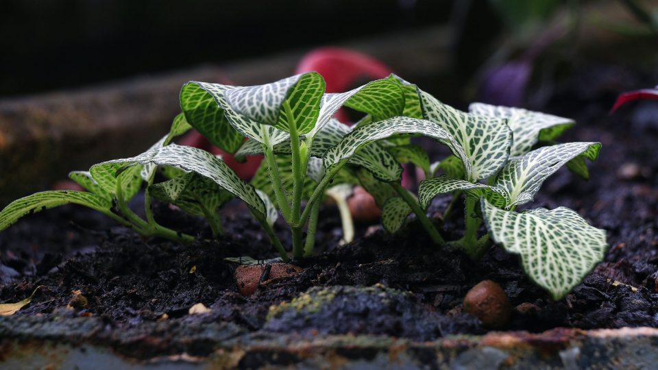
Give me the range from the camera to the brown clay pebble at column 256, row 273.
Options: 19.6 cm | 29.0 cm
29.0 cm
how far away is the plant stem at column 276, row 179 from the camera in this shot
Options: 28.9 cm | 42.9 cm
28.9 cm
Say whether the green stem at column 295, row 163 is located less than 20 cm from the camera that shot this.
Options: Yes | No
No
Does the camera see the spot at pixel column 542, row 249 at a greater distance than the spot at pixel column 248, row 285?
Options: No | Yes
No
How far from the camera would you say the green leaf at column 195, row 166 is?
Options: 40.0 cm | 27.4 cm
27.4 cm
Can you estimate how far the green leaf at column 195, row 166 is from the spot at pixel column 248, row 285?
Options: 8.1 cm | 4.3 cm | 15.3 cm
4.3 cm
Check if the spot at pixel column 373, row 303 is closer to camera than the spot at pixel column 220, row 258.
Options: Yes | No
Yes
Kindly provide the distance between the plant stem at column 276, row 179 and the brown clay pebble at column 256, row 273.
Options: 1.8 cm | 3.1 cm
3.1 cm
